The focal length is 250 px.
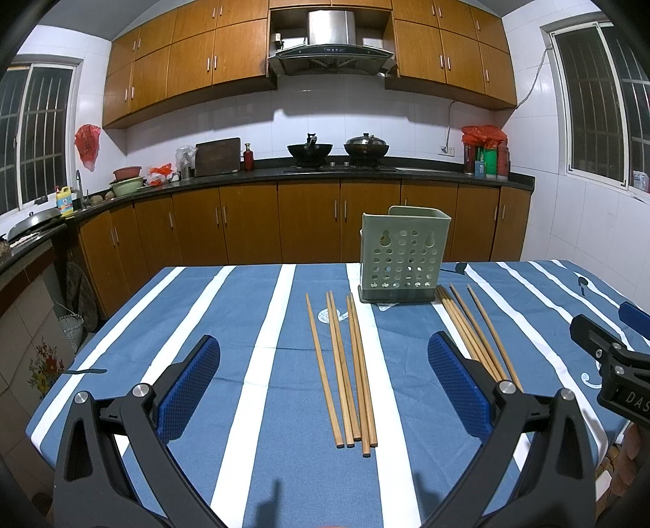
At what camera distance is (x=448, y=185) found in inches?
56.98

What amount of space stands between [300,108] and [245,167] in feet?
2.143

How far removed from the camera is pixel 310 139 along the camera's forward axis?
1.451 m

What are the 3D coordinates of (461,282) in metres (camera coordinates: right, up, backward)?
(0.275, -0.038, -0.449)

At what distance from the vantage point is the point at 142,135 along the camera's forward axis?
1.725 metres

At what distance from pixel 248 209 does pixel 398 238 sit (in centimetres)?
132.4

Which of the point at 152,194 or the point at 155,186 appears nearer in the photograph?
the point at 152,194

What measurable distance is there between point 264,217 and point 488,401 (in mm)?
1555

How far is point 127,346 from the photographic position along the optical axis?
26.8cm

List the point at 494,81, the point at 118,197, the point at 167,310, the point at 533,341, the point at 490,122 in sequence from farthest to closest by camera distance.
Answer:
the point at 490,122, the point at 118,197, the point at 494,81, the point at 167,310, the point at 533,341

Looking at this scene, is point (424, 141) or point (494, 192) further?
point (424, 141)

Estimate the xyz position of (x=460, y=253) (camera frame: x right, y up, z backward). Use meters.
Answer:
(0.996, 0.076, -1.642)

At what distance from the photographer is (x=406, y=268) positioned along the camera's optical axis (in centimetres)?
36.9

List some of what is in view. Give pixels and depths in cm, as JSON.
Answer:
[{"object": "pale green perforated utensil holder", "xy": [404, 255], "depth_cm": 36.0}]

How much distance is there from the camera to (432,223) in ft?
1.095

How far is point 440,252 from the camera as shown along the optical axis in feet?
1.167

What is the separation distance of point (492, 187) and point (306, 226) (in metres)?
1.349

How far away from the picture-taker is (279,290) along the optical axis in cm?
43.3
